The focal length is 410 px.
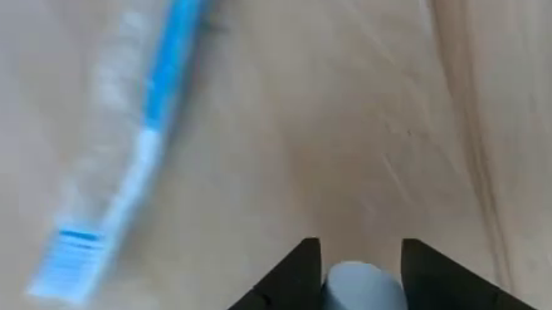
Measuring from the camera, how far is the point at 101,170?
0.429 ft

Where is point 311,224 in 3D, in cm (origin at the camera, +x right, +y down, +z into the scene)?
(1.1, 2.1, 12.0)

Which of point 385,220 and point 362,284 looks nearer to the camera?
point 362,284

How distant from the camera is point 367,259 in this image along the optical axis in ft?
0.388

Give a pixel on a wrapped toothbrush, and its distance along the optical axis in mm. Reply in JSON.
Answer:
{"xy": [125, 141], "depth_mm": 126}

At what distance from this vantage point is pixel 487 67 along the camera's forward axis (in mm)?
98

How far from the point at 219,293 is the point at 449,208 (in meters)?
0.078

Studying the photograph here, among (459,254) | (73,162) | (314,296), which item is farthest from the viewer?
(73,162)

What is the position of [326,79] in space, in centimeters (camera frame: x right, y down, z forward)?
(1.4, -2.0, 10.8)

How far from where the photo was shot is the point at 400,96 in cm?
10.5

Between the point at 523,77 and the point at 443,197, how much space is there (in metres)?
0.037

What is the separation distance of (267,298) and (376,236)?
0.179ft

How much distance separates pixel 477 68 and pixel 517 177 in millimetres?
32

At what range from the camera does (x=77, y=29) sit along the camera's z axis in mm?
121

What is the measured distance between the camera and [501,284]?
111mm

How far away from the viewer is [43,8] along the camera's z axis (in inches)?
4.79

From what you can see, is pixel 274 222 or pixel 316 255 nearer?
pixel 316 255

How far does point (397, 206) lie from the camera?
0.368ft
